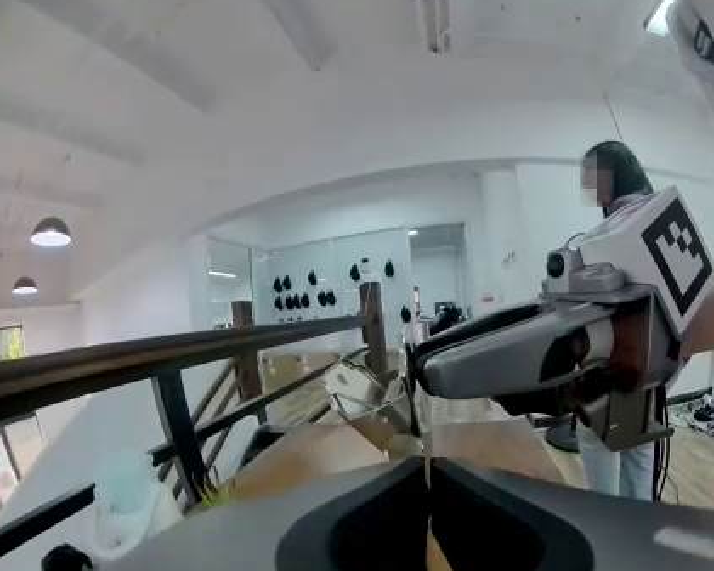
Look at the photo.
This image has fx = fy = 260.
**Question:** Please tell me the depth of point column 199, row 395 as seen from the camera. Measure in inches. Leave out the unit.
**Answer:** 77.7

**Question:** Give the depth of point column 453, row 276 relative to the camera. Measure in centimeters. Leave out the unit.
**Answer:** 443.4

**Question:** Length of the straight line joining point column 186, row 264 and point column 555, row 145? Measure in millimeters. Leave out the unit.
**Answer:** 3967

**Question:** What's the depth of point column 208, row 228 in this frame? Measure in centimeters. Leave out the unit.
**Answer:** 284.5

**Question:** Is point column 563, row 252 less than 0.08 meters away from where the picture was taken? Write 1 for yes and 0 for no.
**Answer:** 0

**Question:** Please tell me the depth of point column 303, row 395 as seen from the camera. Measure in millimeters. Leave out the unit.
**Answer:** 3403

